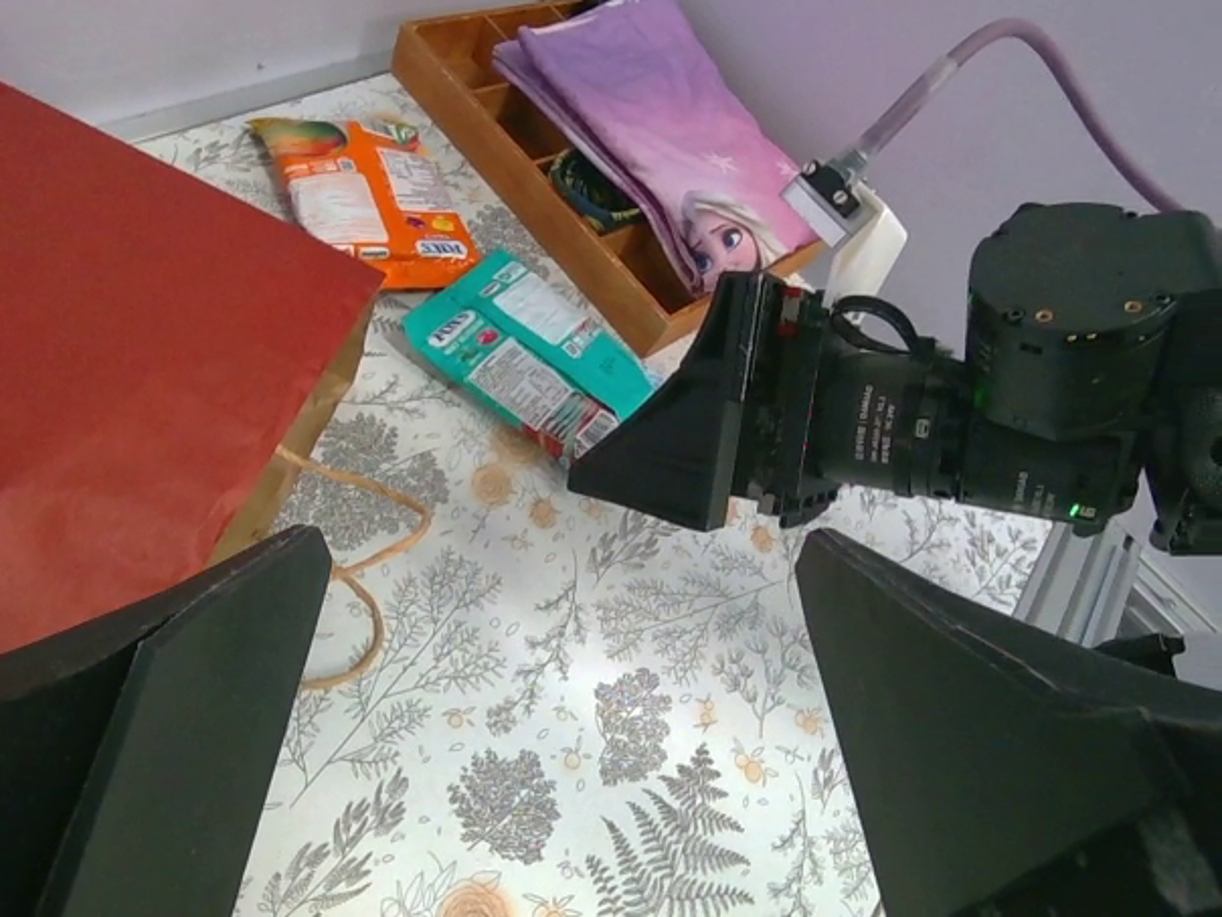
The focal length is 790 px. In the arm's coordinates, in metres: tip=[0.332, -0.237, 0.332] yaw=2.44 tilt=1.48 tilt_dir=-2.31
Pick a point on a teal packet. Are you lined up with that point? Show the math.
Teal packet: at (500, 330)
Going straight down, the gripper lands at: (328, 808)
Gap right in the picture ≈ 0.062 m
Gap up in the picture ≈ 0.313 m
Picture right, in the arm's axes = (cos(yaw), sin(yaw)) = (cos(2.44), sin(2.44)) = (-0.764, 0.645)
Picture up, in the arm's axes = (-sin(yaw), cos(yaw)) = (-0.645, -0.764)
Move = gap right × picture right + gap up × picture up = 0.062 × (-0.764, 0.645) + 0.313 × (-0.645, -0.764) = (-0.249, -0.199) m
Target = tip + move = (0.332, -0.237) + (-0.249, -0.199) = (0.083, -0.436) m
Length of the move = √((-0.249)² + (-0.199)²) = 0.319 m
Lined up (within 0.02 m)? 0.319 ≥ 0.02, so no
